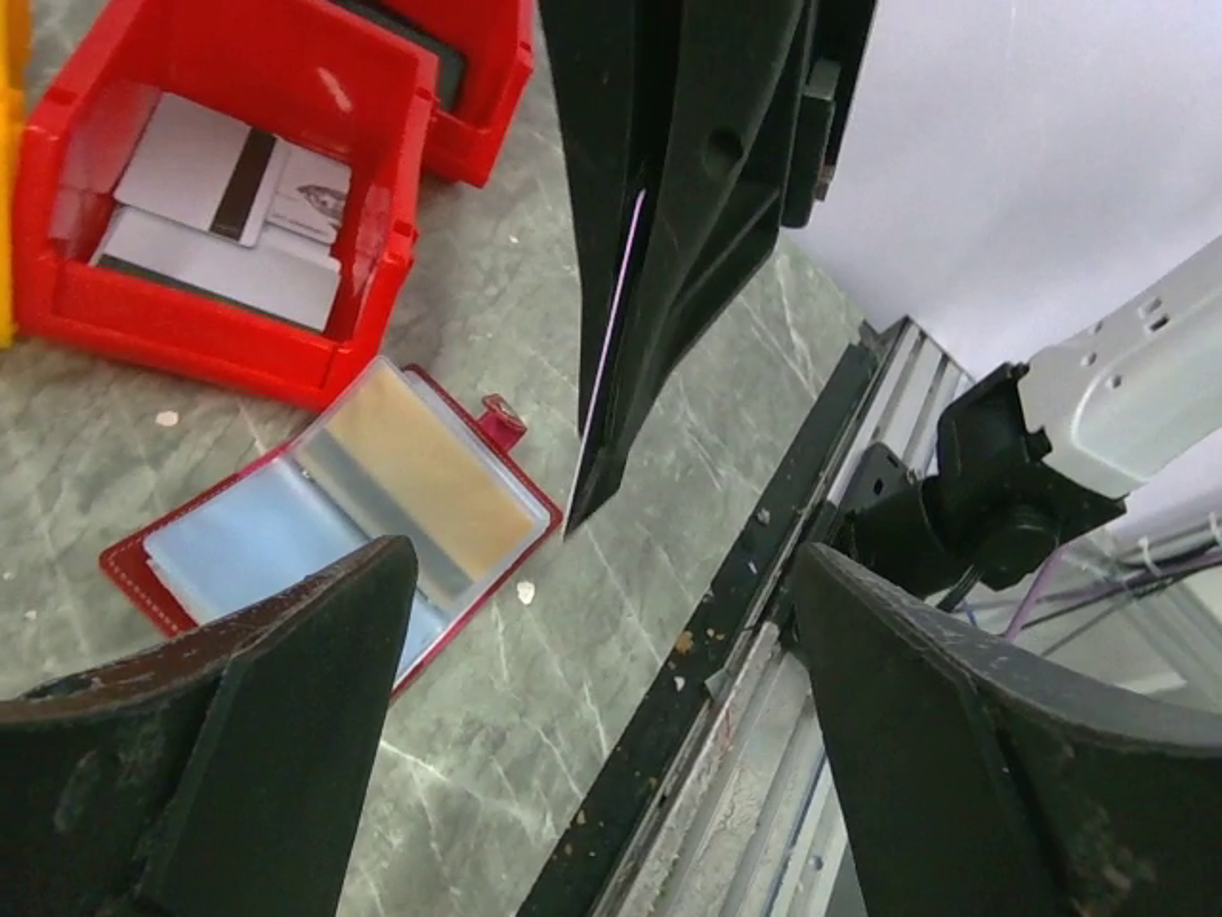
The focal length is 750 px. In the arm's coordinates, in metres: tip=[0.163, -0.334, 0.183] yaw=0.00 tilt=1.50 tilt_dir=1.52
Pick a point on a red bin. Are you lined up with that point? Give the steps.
Red bin: pixel (294, 67)
Spot straight below the gripper: (375, 748)
Error right in the picture ≈ -0.108 m
Error up in the picture ≈ 0.279 m
Picture right, in the arm's axes = (cos(yaw), sin(yaw)) = (cos(0.00), sin(0.00)) = (1.000, 0.000)
Picture up, in the arm's axes = (-sin(yaw), cos(yaw)) = (0.000, 1.000)
Move = error right × picture right + error up × picture up = -0.108 × (1.000, 0.000) + 0.279 × (0.000, 1.000) = (-0.108, 0.279) m
Goal = tip + move = (0.163, -0.334) + (-0.108, 0.279) = (0.055, -0.055) m
Distance to move = √((-0.108)² + 0.279²) = 0.299 m
Lined up (within 0.02 m)? 0.299 ≥ 0.02, so no
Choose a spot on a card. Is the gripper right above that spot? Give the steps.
Card: pixel (205, 170)
Spot straight below the gripper: (375, 748)
Error right in the picture ≈ -0.128 m
Error up in the picture ≈ 0.226 m
Picture right, in the arm's axes = (cos(yaw), sin(yaw)) = (cos(0.00), sin(0.00)) = (1.000, 0.000)
Picture up, in the arm's axes = (-sin(yaw), cos(yaw)) = (0.000, 1.000)
Move = error right × picture right + error up × picture up = -0.128 × (1.000, 0.000) + 0.226 × (0.000, 1.000) = (-0.128, 0.226) m
Goal = tip + move = (0.163, -0.334) + (-0.128, 0.226) = (0.035, -0.108) m
Distance to move = √((-0.128)² + 0.226²) = 0.260 m
Lined up (within 0.02 m)? 0.260 ≥ 0.02, so no
